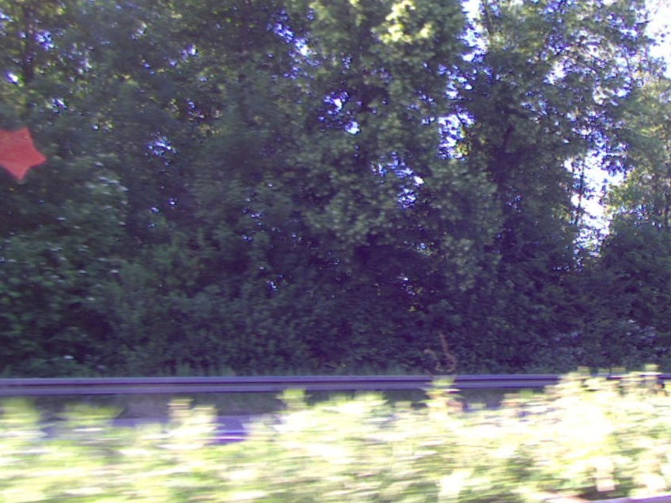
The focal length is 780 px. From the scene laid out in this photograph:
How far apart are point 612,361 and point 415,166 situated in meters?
9.70

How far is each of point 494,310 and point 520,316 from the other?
1128mm

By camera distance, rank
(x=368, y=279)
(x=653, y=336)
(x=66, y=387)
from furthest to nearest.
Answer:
(x=653, y=336) → (x=368, y=279) → (x=66, y=387)

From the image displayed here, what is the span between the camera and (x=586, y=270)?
26554mm

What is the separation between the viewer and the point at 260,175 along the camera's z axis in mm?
22053

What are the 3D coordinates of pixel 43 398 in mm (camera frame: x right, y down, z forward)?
(-5650, 2779, 15696)

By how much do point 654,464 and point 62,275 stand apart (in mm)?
16823

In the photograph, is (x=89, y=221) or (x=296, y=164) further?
(x=296, y=164)

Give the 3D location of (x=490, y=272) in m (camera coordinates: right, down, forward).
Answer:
(4.84, 0.62, 23.79)

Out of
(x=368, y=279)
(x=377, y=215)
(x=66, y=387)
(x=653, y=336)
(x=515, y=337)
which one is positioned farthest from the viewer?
(x=653, y=336)

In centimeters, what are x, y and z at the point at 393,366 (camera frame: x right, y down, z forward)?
(157, 294, 2047)

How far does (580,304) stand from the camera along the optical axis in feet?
84.3

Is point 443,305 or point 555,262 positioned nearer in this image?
point 443,305

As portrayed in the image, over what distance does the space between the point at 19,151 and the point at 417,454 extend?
55.3 feet

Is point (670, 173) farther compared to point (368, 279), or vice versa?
point (670, 173)

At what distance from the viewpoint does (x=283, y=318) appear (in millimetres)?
20492

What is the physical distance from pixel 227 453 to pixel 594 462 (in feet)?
5.72

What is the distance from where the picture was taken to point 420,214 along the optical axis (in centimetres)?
2113

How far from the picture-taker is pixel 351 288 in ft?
70.2

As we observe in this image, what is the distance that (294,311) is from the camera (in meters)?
20.5

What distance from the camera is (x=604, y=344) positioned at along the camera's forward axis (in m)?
25.2

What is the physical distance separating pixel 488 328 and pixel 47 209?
40.2 ft

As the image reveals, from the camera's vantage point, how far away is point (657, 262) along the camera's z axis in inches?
1086
